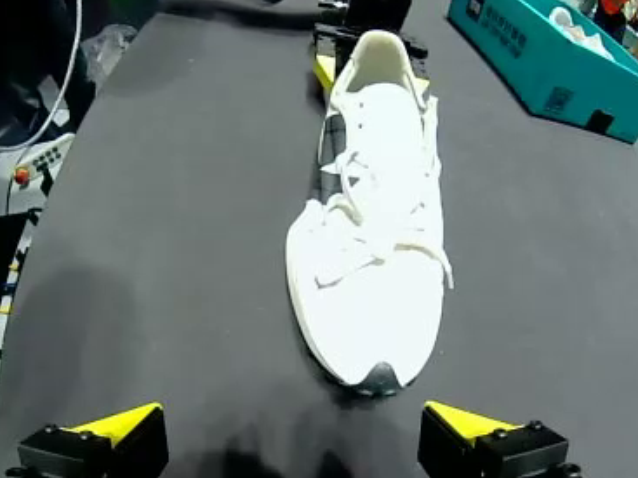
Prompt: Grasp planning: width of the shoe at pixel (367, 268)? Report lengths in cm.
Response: ~10.3 cm

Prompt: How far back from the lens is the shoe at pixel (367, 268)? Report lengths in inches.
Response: ~8.5 in

